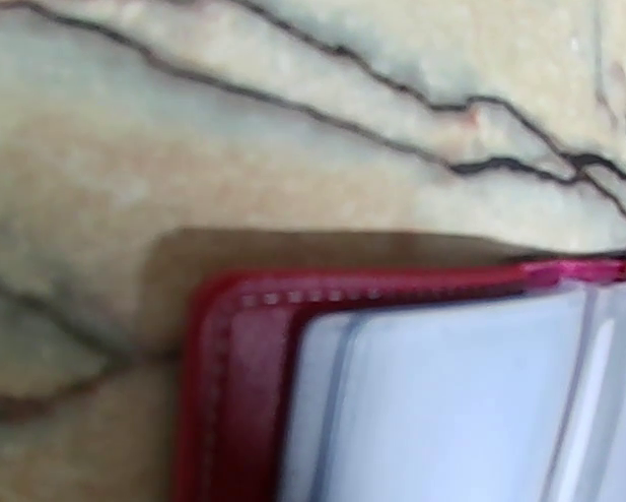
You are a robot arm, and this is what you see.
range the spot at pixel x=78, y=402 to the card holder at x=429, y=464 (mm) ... 53
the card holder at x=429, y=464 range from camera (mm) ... 97
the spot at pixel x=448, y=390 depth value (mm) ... 95
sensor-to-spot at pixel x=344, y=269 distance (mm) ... 84
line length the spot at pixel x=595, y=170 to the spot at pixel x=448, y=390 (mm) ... 60
